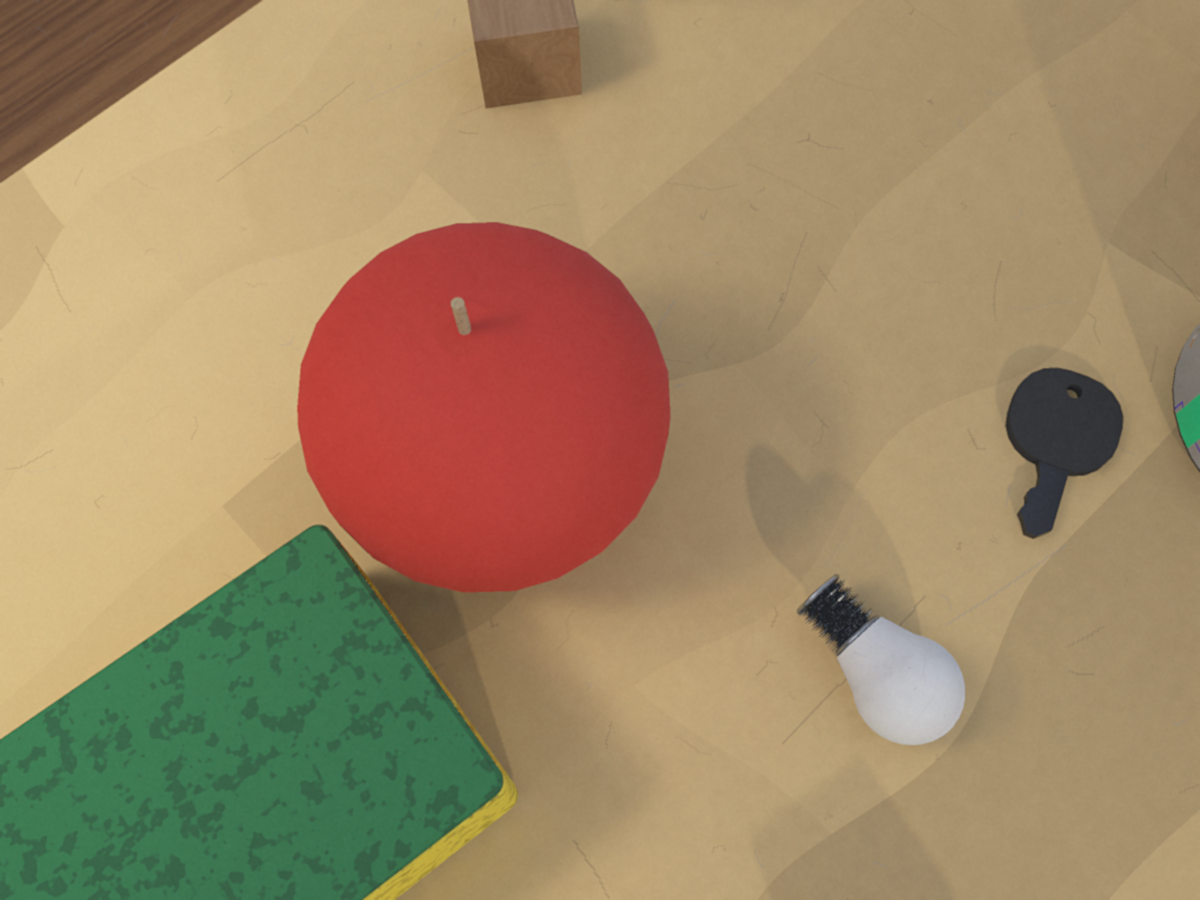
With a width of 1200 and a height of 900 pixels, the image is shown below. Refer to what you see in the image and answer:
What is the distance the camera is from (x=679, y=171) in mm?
320

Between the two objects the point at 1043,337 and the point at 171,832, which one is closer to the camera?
the point at 171,832

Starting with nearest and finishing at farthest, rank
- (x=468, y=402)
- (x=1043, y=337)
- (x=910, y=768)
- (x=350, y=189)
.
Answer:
(x=468, y=402) → (x=910, y=768) → (x=1043, y=337) → (x=350, y=189)

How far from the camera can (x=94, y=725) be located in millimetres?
224

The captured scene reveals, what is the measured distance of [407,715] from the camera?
224mm

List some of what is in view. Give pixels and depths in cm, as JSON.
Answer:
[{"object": "block", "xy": [526, 50], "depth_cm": 30.9}]

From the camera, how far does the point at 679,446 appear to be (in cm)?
28.8

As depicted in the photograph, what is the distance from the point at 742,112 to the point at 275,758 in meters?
0.220

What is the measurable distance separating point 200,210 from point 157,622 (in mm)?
119

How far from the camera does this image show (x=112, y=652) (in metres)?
0.271

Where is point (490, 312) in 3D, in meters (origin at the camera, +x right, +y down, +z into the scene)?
(-0.021, -0.027, 0.217)

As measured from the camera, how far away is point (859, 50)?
13.17 inches

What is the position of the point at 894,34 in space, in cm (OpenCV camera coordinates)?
(8.9, -12.6, 33.6)

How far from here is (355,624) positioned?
0.758 ft

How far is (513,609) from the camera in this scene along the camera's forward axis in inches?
10.75

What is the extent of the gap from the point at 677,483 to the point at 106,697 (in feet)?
0.459

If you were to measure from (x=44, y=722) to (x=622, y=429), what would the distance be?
0.131m

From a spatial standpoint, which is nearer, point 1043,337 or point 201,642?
point 201,642
